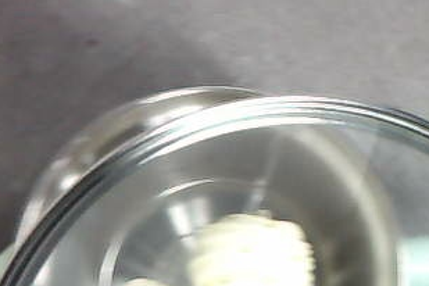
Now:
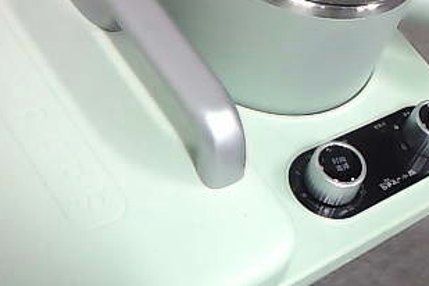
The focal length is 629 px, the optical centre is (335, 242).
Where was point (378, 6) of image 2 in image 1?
out of view
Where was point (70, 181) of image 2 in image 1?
out of view
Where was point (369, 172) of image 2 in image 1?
out of view
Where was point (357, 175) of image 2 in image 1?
out of view
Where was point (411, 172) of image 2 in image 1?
out of view
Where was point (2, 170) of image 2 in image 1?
out of view
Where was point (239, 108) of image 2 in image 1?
out of view
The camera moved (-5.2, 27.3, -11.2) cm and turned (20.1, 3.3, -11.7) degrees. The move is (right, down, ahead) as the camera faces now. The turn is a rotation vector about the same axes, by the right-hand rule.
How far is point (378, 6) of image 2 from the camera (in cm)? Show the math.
In image 1: out of view, so can't triangulate
Estimated depth ≈ 33.4 cm
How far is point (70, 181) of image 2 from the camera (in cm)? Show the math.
In image 1: out of view, so can't triangulate
Estimated depth ≈ 29.1 cm
